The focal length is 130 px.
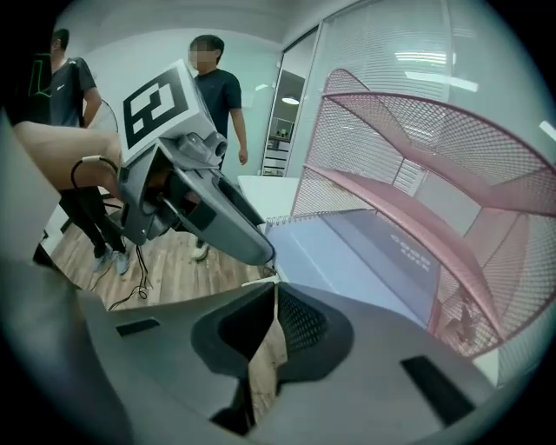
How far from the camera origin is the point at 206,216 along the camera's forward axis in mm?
93

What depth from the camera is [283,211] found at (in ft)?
1.208

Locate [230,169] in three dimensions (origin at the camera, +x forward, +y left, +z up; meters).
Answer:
(1.915, 0.744, 0.777)

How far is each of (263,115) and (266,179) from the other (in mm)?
1748

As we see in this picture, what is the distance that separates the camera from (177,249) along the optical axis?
1006 millimetres

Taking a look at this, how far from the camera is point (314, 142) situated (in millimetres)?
141

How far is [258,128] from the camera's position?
1715 millimetres

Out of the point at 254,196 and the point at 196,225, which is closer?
the point at 196,225

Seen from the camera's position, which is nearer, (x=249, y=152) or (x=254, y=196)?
(x=254, y=196)

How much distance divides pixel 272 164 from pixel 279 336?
2.583 metres

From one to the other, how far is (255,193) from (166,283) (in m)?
1.023

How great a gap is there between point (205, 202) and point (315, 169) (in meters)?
0.121

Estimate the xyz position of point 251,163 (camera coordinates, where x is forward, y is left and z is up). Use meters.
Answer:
(2.007, 0.432, 0.903)

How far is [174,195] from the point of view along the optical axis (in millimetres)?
89

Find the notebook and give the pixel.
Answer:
(365, 253)

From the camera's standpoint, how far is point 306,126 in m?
1.002

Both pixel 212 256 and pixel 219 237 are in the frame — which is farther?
pixel 212 256

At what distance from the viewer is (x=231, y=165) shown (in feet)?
6.170
